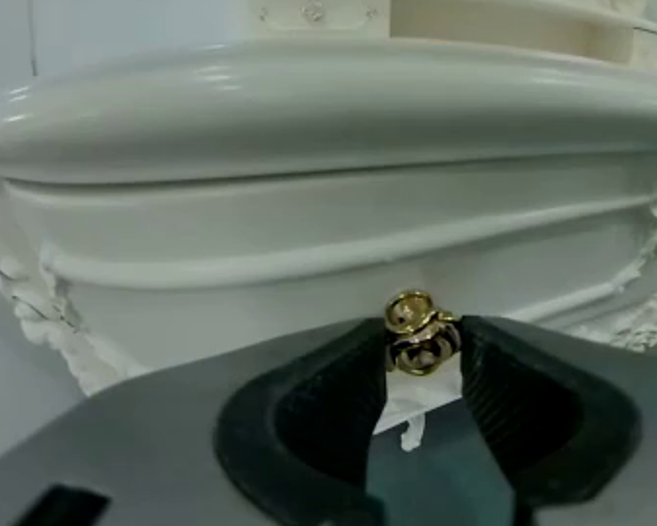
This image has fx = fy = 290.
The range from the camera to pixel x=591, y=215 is 0.093 meters.
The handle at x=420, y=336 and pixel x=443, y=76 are 0.088 meters apart.
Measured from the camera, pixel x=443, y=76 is 0.059 meters away.
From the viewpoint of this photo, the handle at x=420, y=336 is 0.107 meters away.
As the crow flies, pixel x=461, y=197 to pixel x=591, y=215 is 0.066 meters.
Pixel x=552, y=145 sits 0.072 meters from the camera.
